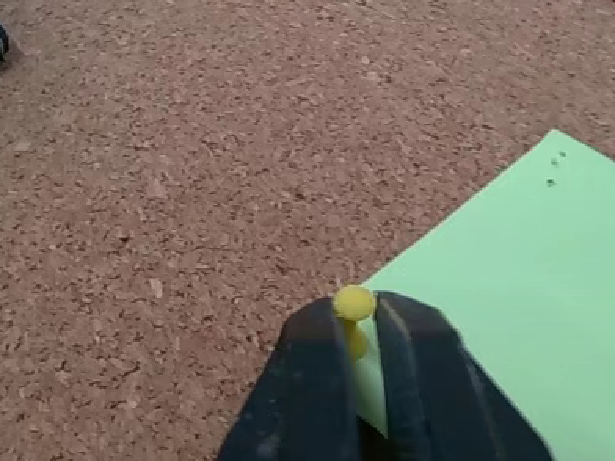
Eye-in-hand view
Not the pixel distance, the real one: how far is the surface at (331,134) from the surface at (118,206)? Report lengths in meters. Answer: 0.050 m
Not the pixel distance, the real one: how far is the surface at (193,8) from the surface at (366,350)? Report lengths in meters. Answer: 0.118 m
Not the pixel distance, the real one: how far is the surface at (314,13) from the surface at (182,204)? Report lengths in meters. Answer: 0.075 m
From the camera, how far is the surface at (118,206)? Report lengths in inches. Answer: 5.0 in
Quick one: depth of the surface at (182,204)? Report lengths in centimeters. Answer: 12.8 cm
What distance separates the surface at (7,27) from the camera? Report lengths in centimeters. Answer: 16.9 cm
